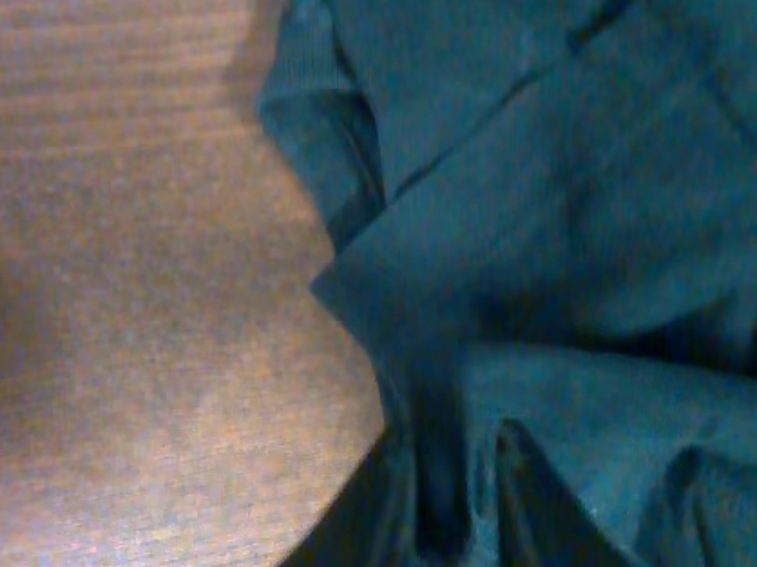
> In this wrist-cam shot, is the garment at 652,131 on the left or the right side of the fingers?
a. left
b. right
b
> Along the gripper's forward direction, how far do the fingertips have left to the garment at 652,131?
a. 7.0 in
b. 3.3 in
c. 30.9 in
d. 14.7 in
b
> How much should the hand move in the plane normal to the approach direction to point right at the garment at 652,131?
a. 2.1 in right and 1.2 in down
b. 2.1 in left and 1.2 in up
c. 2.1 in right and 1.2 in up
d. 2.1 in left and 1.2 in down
c
